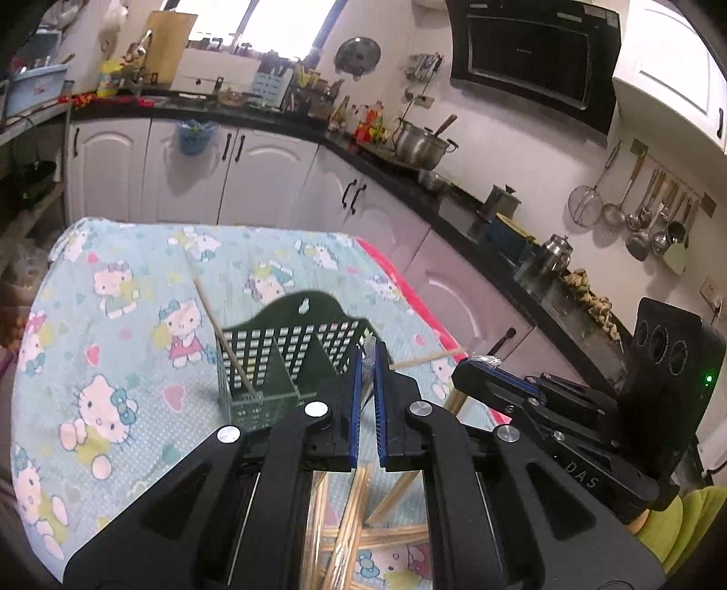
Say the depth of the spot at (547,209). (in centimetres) approx. 93.3 cm
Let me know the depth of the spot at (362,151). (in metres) approx. 1.097 m
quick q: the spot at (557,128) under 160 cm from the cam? yes
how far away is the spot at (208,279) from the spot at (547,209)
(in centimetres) approx. 118.1 cm
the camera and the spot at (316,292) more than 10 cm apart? yes
